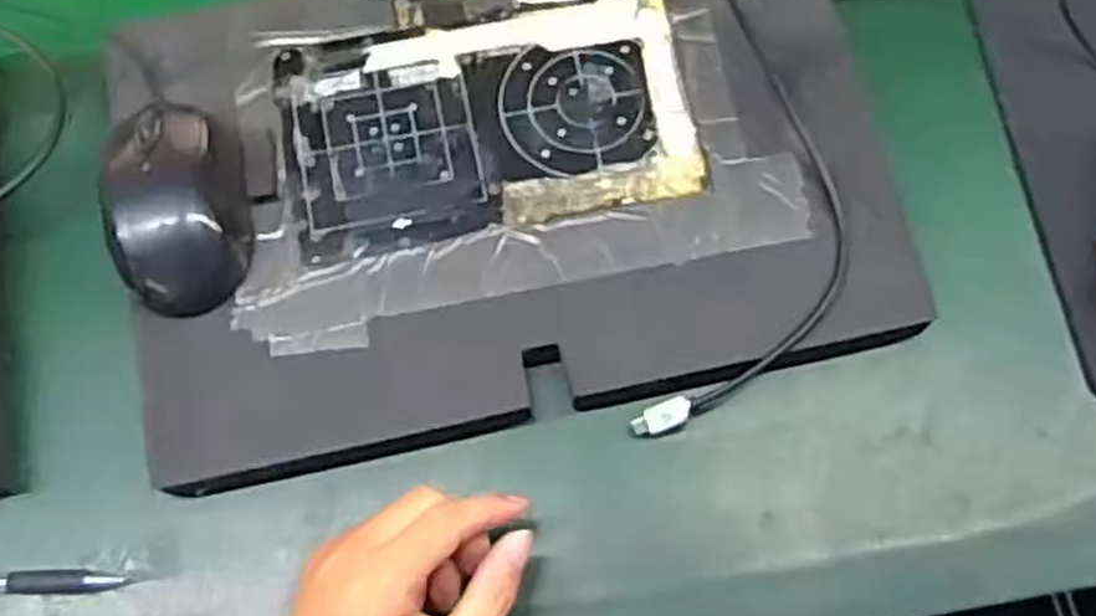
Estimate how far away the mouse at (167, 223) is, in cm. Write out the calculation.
Endpoints: (175, 103), (175, 317)
Actual size ≈ 10.7 cm
Apparent size = 317 − 103 = 214 px
Focal length ≈ 950 px
Distance from the camera = focal length × actual size ÷ apparent size = 950 × 10.7 ÷ 214 = 47.5 cm
